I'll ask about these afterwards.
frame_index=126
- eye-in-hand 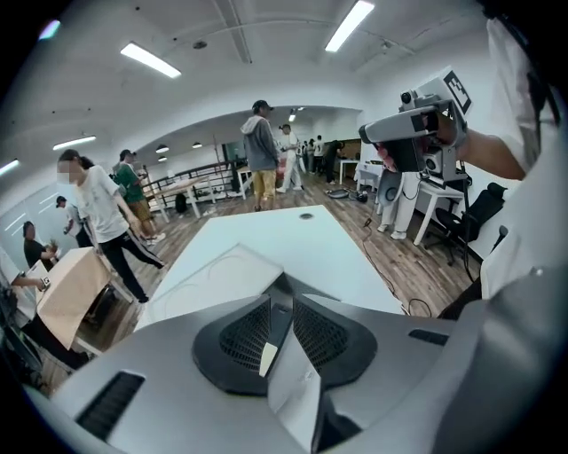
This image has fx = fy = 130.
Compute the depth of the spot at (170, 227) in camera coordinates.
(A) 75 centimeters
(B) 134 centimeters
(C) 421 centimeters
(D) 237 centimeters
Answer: D
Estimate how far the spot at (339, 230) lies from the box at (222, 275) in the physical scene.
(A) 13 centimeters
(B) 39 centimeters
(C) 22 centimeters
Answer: B
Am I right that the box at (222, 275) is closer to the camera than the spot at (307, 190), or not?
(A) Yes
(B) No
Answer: A
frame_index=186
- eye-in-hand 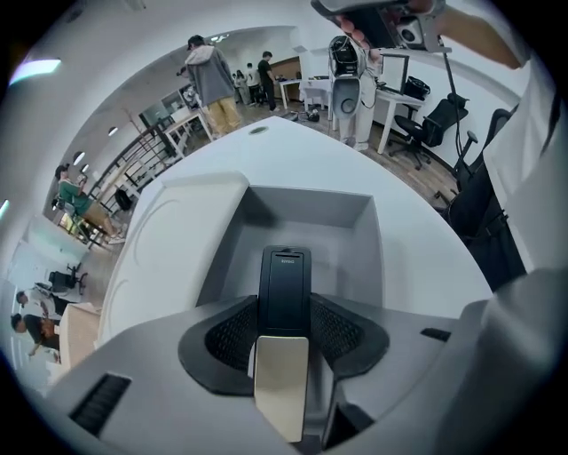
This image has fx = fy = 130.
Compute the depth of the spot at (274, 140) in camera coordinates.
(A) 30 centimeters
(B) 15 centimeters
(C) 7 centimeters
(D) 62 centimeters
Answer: A
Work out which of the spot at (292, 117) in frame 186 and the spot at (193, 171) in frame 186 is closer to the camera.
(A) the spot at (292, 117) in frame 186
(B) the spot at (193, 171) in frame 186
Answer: B
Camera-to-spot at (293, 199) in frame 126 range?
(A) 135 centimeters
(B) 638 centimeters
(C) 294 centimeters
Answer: C
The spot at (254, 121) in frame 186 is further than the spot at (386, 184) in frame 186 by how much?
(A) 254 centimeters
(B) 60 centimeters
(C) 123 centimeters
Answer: A
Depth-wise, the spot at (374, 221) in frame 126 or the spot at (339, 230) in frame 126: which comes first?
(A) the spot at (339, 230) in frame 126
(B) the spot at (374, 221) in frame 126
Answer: A
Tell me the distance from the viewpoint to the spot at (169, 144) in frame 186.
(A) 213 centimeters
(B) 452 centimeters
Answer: A
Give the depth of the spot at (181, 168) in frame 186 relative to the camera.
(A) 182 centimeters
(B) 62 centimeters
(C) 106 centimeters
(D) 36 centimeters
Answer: D
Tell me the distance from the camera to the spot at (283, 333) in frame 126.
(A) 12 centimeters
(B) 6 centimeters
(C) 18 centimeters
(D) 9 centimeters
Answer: C
